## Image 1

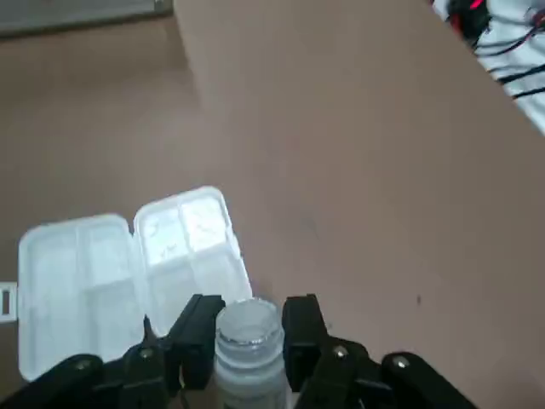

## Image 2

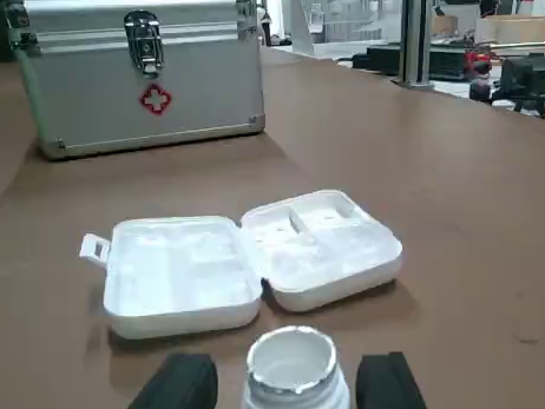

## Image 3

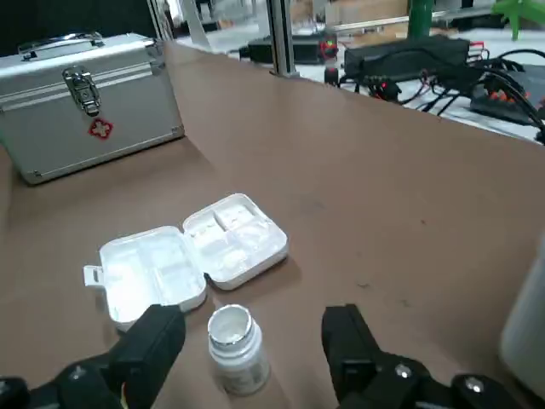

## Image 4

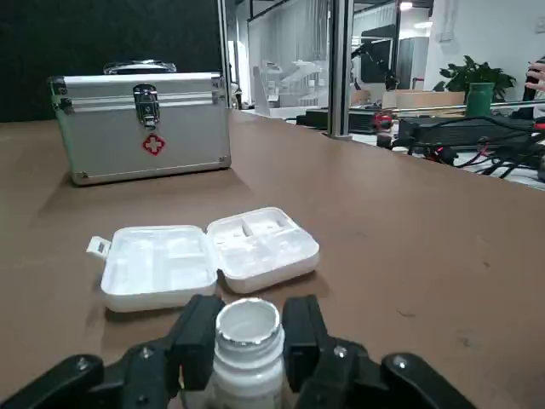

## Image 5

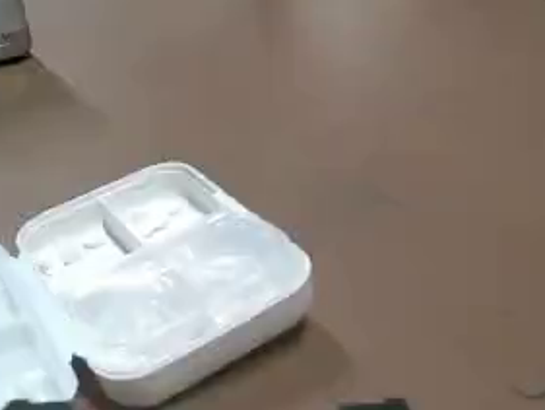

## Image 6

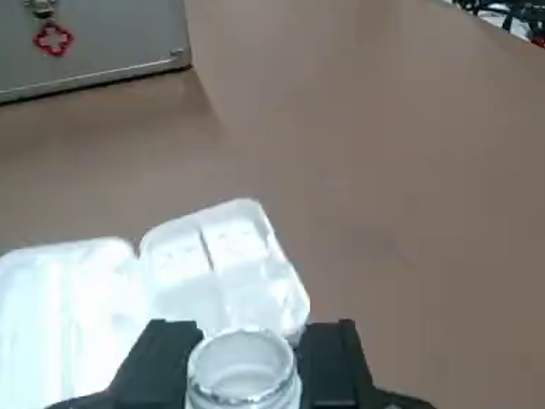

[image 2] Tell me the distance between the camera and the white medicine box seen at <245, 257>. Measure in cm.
Around 26.6cm
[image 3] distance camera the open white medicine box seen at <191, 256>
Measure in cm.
Around 30.0cm
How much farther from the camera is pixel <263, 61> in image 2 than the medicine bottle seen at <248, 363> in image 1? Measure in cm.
118.5cm
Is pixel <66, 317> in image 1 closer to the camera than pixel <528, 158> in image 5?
Yep
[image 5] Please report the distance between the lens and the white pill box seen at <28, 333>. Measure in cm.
Around 23.2cm
